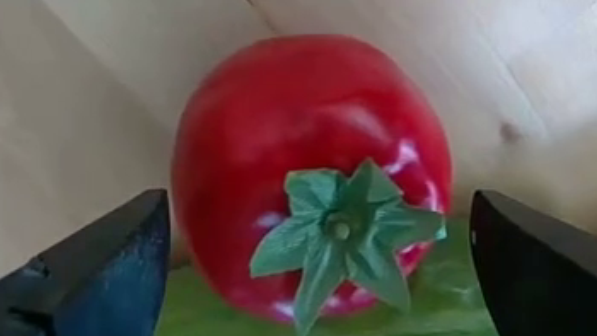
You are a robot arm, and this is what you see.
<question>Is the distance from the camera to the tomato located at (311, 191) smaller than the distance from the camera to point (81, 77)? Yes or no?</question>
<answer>Yes</answer>
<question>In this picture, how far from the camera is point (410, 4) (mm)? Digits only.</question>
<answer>150</answer>
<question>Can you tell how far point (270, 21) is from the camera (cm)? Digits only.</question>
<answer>15.2</answer>
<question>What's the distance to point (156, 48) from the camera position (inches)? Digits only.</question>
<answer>6.1</answer>
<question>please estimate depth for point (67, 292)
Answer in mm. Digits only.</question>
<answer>65</answer>
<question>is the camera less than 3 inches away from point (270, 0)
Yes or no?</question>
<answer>No</answer>
